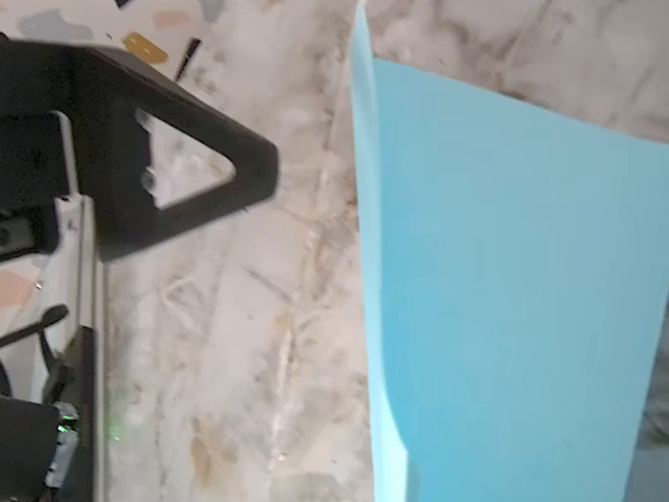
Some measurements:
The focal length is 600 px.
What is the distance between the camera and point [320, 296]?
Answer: I'd say 27.6 cm.
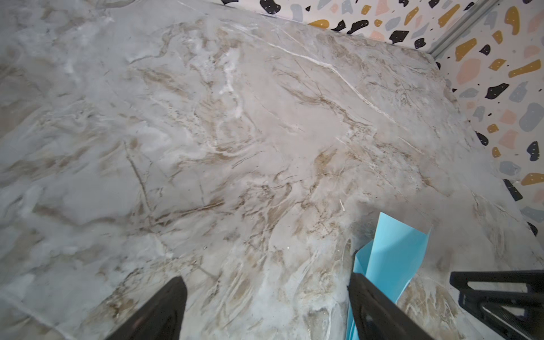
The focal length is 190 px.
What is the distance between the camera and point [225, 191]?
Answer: I'd say 24.9 cm.
